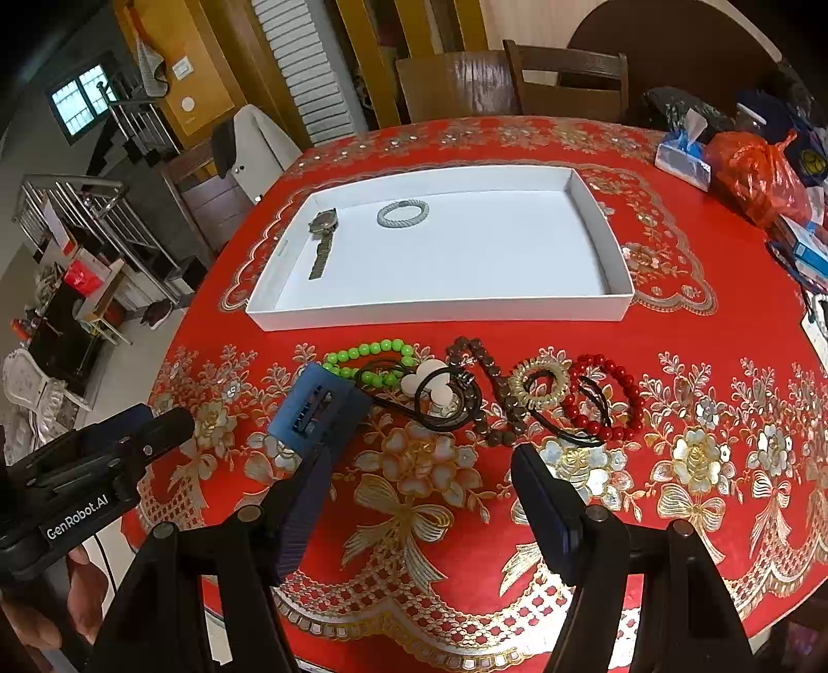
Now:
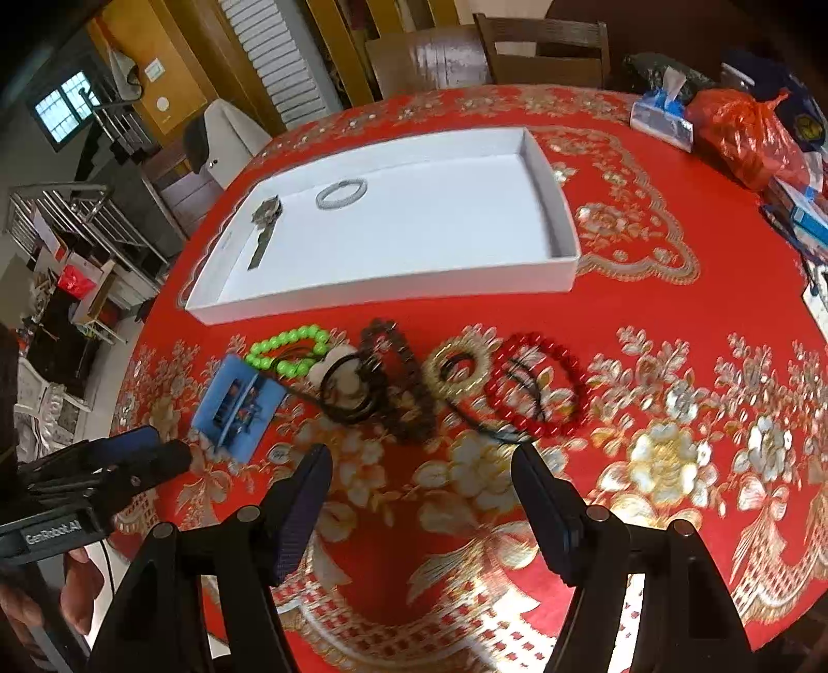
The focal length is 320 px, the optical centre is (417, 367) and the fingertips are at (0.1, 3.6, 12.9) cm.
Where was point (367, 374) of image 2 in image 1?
[460, 387]
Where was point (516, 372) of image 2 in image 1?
[585, 387]
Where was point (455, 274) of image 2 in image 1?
[525, 302]
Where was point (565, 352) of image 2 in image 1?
[622, 372]
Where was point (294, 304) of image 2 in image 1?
[365, 317]
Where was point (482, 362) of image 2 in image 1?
[562, 378]
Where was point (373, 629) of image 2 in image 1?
[467, 620]
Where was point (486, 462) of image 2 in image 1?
[565, 463]
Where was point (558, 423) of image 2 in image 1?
[620, 429]
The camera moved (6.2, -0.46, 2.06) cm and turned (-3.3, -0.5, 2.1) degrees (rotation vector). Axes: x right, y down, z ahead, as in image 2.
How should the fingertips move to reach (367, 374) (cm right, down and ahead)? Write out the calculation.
Match in image 1: (460, 387)
Lens distortion: small
Without the rotation = (460, 387) rotated by (3.3, 0.5, -2.1) degrees = (463, 367)
Shift in x = 463 - 367 = 96 px
Pixels from centre = 463 - 417 = 46 px
Depth = (focal length · move right - pixels from centre · move ahead) / shift = (320 · 6.2 - 46 · 2.06) / 96 = (1984 - 94.76) / 96 = 1889.24 / 96 = 19.7 cm
Right of the camera = (x - centre x) · depth / focal length = (367 - 417) · 19.7 / 320 = -3.1 cm
Down from the camera = (y - centre y) · depth / focal length = (374 - 367) · 19.7 / 320 = 0.4 cm
Offset = (right, down, depth) - fingertips = (-3.1, 0.4, 19.7) - (0.1, 3.6, 12.9) = (-3.2, -3.2, 6.8) cm
Is that point where the fingertips would close? no
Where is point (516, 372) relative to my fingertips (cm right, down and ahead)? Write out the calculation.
Match in image 1: (585, 387)
Lens distortion: too large to triangulate
Estimated depth ≈ 18.3 cm
Right of the camera ≈ 5.9 cm
Down from the camera ≈ 0.3 cm
Offset = (right, down, depth) - fingertips = (5.9, 0.3, 18.3) - (0.1, 3.6, 12.9) = (5.8, -3.3, 5.4) cm
Is that point where the fingertips would close? no
